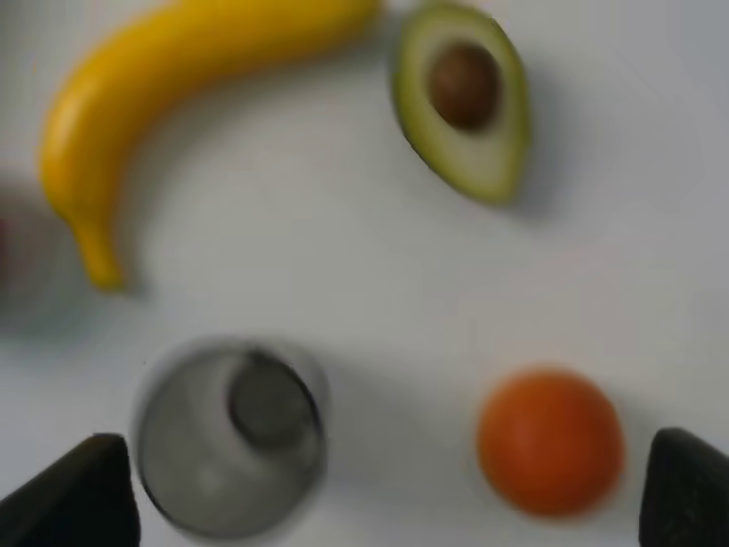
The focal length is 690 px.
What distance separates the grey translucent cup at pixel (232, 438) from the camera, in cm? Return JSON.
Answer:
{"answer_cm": 29.9}
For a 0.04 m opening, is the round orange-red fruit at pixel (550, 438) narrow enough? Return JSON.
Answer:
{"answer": false}
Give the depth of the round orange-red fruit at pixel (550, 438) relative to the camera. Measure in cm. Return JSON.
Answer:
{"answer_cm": 31.4}
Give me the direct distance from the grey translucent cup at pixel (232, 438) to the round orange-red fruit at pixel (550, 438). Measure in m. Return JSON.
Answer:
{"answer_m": 0.141}
